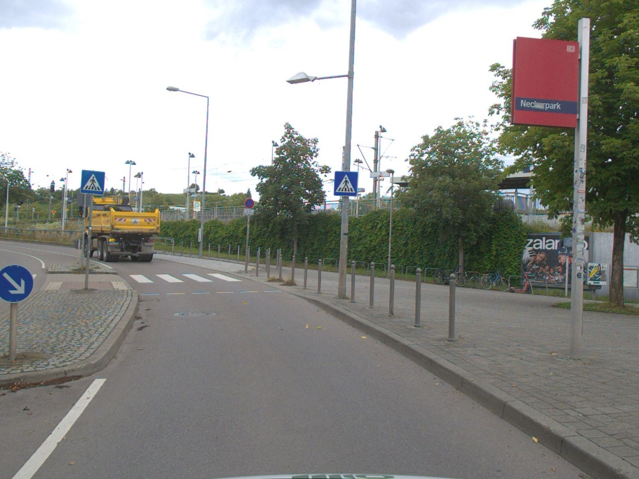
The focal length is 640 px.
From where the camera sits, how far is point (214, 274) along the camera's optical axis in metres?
25.5

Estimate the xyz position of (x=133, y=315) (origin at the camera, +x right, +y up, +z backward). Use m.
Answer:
(-3.43, -1.35, -11.88)

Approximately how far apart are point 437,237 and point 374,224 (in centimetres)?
472

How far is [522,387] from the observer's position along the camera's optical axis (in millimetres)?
6314

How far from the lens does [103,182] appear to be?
17058 millimetres

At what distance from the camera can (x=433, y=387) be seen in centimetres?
685

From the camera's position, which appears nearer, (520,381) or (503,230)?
(520,381)

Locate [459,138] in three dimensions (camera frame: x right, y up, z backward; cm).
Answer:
(782, 538, -3605)

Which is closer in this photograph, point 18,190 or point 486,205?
point 486,205

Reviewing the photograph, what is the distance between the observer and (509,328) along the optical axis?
10.9m

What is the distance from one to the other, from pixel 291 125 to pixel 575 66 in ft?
121

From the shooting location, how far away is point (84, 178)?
55.4ft

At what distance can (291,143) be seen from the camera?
44244 mm

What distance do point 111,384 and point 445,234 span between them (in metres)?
34.6

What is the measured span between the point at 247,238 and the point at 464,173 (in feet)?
65.4

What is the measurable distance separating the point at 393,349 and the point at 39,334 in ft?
16.5

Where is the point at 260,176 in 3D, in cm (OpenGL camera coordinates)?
(-400, 414, -4405)

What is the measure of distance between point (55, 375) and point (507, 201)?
112 ft

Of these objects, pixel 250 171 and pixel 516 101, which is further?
pixel 250 171

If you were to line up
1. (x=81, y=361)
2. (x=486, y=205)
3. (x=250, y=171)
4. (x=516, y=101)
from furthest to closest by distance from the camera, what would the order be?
(x=250, y=171)
(x=486, y=205)
(x=516, y=101)
(x=81, y=361)

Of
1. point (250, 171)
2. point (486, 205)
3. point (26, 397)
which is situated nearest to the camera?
point (26, 397)

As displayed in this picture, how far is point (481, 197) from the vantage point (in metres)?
37.1

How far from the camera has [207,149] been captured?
139 ft
